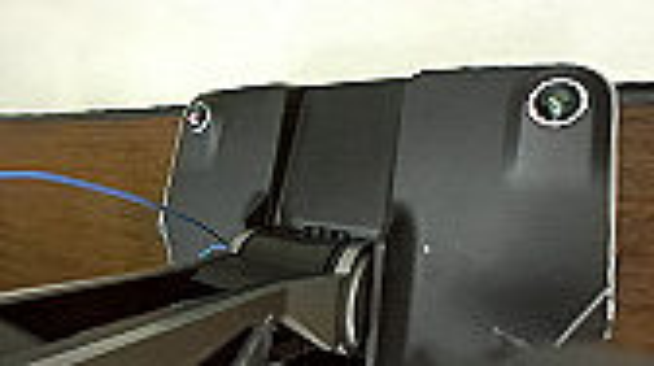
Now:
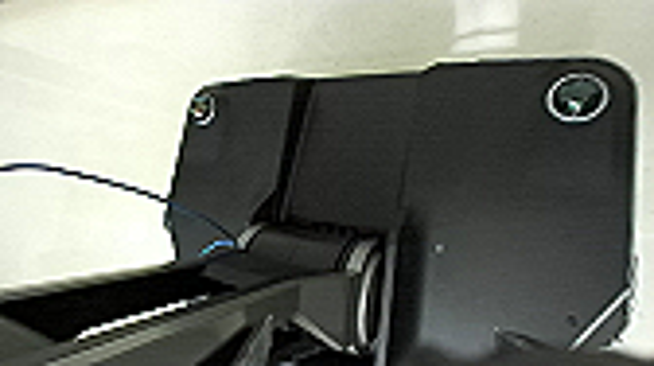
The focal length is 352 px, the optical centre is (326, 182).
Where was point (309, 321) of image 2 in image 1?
[297, 321]
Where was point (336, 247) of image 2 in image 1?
[325, 251]
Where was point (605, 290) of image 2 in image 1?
[586, 289]
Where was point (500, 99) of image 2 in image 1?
[483, 104]
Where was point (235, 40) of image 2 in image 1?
[230, 50]
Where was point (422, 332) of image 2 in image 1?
[411, 333]
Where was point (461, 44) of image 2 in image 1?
[445, 51]
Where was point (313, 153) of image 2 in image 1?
[305, 159]
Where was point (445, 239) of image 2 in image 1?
[433, 241]
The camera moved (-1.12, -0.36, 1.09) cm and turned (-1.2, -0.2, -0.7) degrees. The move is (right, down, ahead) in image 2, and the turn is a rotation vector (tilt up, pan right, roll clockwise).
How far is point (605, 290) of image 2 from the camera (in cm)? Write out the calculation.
Match in image 1: (586, 289)
Lens distortion: small
Corrected for the turn = (586, 289) rotated by (1.2, 0.2, 0.7) degrees = (585, 284)
Shift in x = 585 - 605 = -20 px
Pixels from centre = 585 - 326 = 259 px
Depth = (focal length · move right - pixels from centre · move ahead) / shift = (352 · (-1.12) - 259 · 1.09) / (-20) = (-394.24 - 282.31) / (-20) = -676.55 / (-20) = 33.8 cm
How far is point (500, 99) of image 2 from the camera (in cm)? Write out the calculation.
Match in image 1: (483, 104)
Lens distortion: small
Corrected for the turn = (483, 104) rotated by (1.2, 0.2, 0.7) degrees = (486, 98)
Shift in x = 486 - 500 = -14 px
Pixels from centre = 486 - 326 = 160 px
Depth = (focal length · move right - pixels from centre · move ahead) / shift = (352 · (-1.12) - 160 · 1.09) / (-14) = (-394.24 - 174.4) / (-14) = -568.64 / (-14) = 40.6 cm
